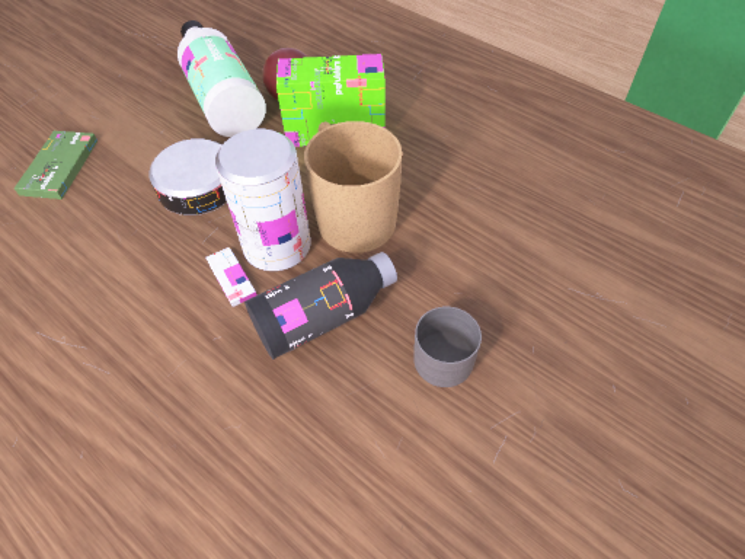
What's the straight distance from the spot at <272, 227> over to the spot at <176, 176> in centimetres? About 14.9 centimetres.
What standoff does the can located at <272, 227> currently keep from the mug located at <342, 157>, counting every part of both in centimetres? About 0.7 centimetres.
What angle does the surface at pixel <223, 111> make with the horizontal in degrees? About 90°.
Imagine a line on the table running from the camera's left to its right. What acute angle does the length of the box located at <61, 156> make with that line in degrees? About 82°.
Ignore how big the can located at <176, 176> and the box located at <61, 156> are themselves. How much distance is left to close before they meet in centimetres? About 9.7 centimetres.
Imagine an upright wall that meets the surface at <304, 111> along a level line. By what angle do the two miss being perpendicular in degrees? About 90°.
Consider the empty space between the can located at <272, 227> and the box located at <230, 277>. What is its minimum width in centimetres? About 0.9 centimetres.
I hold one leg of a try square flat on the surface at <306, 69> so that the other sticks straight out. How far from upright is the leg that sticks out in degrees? About 0°.
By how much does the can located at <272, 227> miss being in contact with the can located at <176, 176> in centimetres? About 4.8 centimetres.
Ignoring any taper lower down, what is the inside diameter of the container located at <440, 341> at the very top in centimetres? About 5.0 centimetres.
